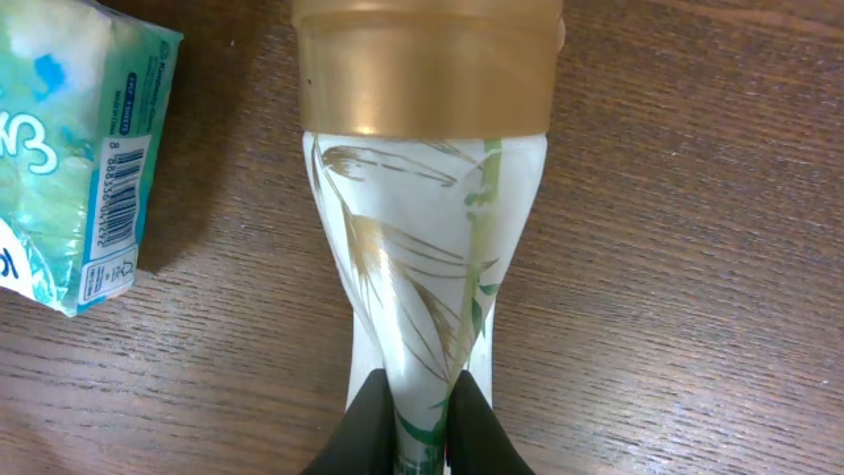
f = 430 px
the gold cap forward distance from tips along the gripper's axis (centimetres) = 0.7
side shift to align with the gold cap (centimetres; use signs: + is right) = 0.1
